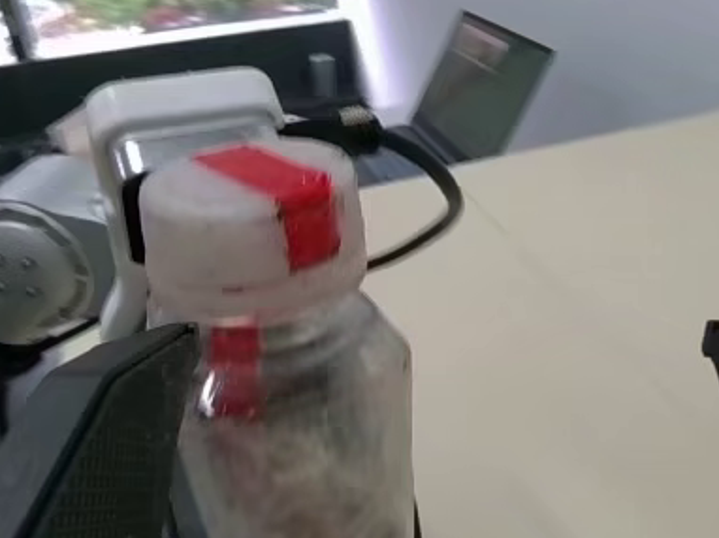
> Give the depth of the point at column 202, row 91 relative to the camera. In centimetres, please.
17.8 cm
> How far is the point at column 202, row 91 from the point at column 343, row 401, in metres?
0.089 m
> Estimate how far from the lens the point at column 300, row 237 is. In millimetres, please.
115 mm
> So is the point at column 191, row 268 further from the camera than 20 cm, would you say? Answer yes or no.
No
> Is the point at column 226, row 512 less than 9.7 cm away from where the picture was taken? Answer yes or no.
No
